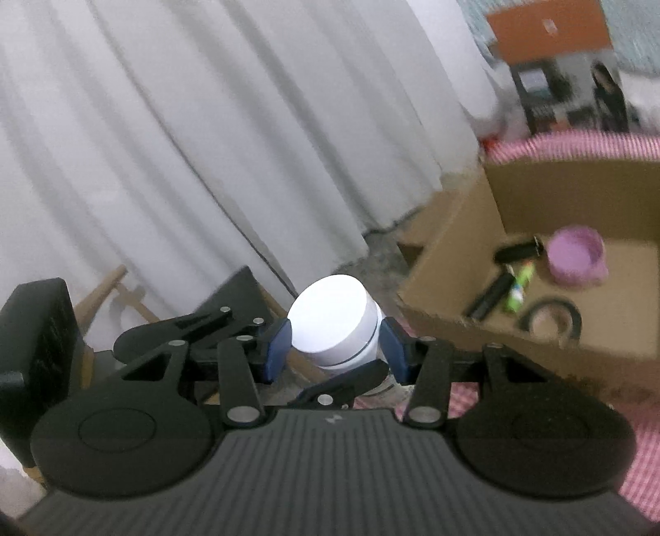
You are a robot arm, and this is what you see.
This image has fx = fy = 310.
The camera is separated from the spot at (219, 146) by one hundred one centimetres.
Seen from the camera, the open cardboard box at pixel (453, 256) lies at a depth of twenty-nine centimetres.
The range from the camera to the purple bowl at pixel (577, 260) is twenty-seven centimetres.
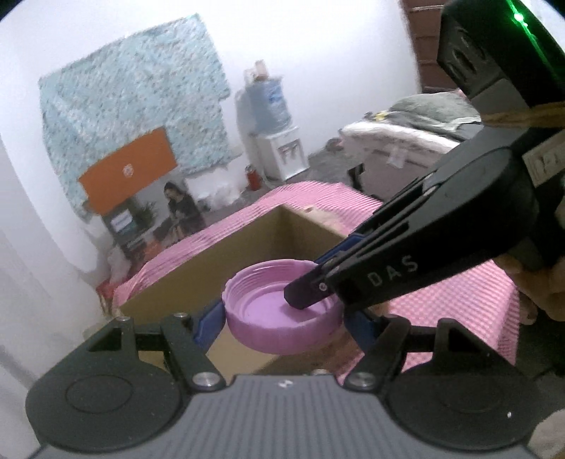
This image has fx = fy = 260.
The camera is separated from the purple lid at pixel (282, 311) by fourteen centimetres.
Seen from the camera, the spot at (231, 218) lies at a depth of sixty-one centimetres.
The range from the camera to the spot at (109, 240) is one hundred fifty-eight centimetres.
